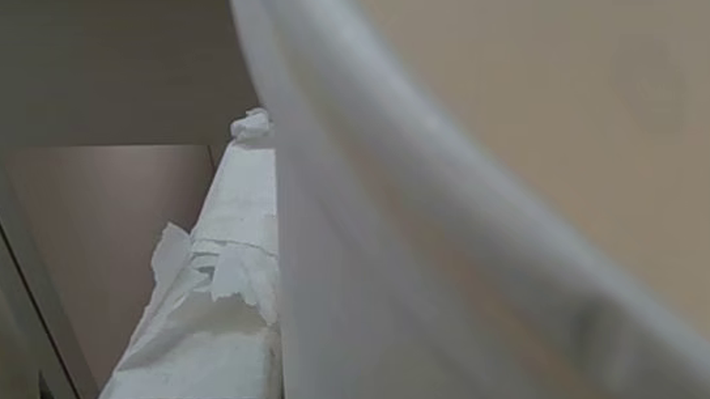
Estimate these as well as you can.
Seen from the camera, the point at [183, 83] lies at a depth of 392mm.
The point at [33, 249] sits 483mm from the camera.
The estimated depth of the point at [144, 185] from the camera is 641mm.
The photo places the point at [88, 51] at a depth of 385mm.
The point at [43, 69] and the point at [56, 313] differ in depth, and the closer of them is the point at [43, 69].
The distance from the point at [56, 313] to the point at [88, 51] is 199mm.
